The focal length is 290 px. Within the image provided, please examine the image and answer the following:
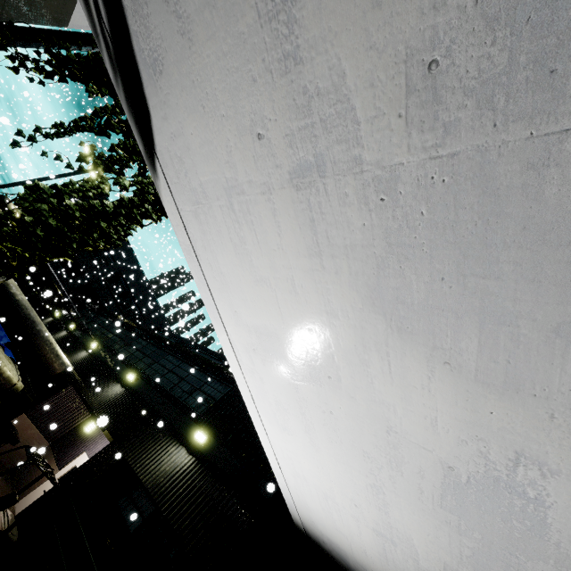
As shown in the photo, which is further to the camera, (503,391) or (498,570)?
(498,570)

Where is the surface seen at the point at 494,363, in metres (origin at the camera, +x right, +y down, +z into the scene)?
(1.11, 0.42, 1.52)

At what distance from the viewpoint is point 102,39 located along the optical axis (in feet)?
8.11

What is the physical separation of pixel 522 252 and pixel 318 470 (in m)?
3.48

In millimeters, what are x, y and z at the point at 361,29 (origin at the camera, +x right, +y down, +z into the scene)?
(331, -1110, 1240)

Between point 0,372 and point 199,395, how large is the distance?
10434 millimetres

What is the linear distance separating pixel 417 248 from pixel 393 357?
0.83 metres

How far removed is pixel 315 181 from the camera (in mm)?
1735

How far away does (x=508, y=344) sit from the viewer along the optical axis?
1.43 meters

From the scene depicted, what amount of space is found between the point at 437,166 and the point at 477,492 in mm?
2226

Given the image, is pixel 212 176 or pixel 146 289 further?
pixel 146 289

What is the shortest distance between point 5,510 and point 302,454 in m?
8.36

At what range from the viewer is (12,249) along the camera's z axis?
7.91 feet

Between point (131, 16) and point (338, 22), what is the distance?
181 cm

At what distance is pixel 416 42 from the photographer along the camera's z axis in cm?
114

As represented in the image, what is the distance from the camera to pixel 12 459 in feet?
40.6

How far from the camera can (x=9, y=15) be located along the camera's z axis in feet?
7.88

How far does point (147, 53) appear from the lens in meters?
2.19

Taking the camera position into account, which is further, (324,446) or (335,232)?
(324,446)

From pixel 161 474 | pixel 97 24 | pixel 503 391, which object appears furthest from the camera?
pixel 161 474

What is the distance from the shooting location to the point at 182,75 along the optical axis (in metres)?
2.06

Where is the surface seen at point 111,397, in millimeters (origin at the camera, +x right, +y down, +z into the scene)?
(-7242, 4673, 11914)

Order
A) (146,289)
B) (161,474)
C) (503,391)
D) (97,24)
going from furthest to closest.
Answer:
1. (146,289)
2. (161,474)
3. (97,24)
4. (503,391)
